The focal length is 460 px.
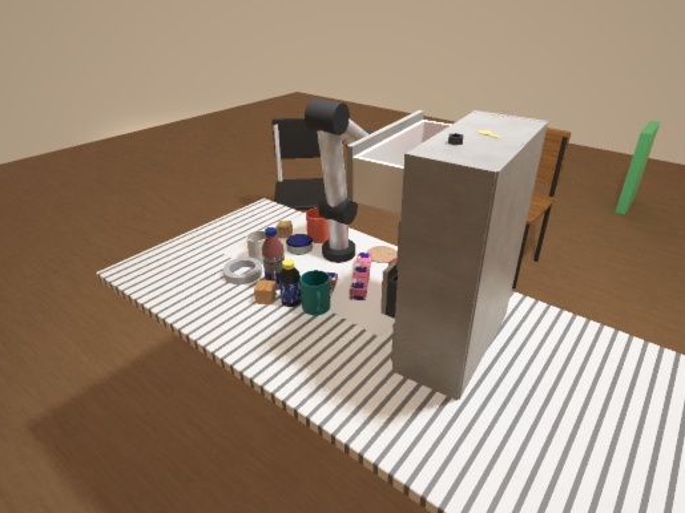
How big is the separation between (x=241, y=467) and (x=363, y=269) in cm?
97.4

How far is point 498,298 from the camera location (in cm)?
101.5

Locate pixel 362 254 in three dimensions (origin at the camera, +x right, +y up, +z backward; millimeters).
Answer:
(61, 7, -1395)

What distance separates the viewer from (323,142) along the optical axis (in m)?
1.217

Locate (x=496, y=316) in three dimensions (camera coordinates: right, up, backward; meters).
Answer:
(0.365, -0.142, -1.072)

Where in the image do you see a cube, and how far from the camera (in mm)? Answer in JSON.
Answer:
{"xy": [265, 293], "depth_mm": 1232}

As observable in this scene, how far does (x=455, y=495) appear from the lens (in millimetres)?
791

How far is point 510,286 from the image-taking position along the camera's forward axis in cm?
111.5

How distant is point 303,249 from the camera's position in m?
1.455

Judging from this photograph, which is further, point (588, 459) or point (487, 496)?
point (588, 459)

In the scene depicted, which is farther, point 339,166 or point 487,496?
point 339,166

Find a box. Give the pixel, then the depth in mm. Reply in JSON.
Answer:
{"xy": [361, 275], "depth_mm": 1298}

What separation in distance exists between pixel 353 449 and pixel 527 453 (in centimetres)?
32.6

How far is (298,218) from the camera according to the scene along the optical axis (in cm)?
168.3

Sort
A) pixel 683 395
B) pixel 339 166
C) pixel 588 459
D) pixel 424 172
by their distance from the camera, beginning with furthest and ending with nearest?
pixel 339 166
pixel 683 395
pixel 588 459
pixel 424 172

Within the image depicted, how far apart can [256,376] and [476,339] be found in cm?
48.7

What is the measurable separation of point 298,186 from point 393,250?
1.504m

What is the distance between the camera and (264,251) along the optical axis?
1247 mm

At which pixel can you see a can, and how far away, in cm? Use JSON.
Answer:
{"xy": [299, 243], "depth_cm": 145.7}

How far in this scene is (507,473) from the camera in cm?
82.1
